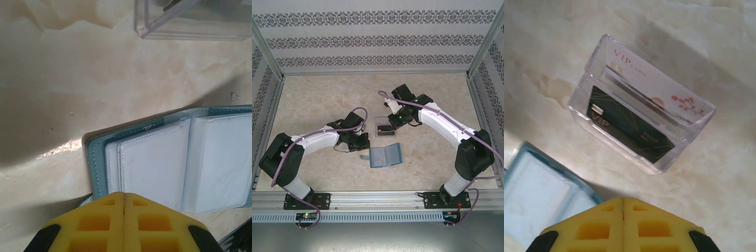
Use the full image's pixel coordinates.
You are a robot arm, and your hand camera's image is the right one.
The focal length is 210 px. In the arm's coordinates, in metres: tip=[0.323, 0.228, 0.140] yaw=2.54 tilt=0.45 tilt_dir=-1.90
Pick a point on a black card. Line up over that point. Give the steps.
Black card: pixel (631, 127)
Spot straight below the gripper: (639, 161)
Offset right in the picture ≈ -0.005 m
Offset up in the picture ≈ 0.036 m
Picture right, in the arm's axes = (cos(yaw), sin(yaw)) = (cos(2.54), sin(2.54)) = (-0.824, 0.566)
Picture up, in the arm's axes = (-sin(yaw), cos(yaw)) = (-0.566, -0.824)
Move = offset right × picture right + offset up × picture up = -0.005 × (-0.824, 0.566) + 0.036 × (-0.566, -0.824) = (-0.016, -0.032) m
Goal = tip + move = (0.323, 0.228) + (-0.016, -0.032) = (0.307, 0.196) m
Length of the move = √((-0.016)² + (-0.032)²) = 0.036 m
Lined up before moving (within 0.02 m)? 0.036 ≥ 0.02, so no
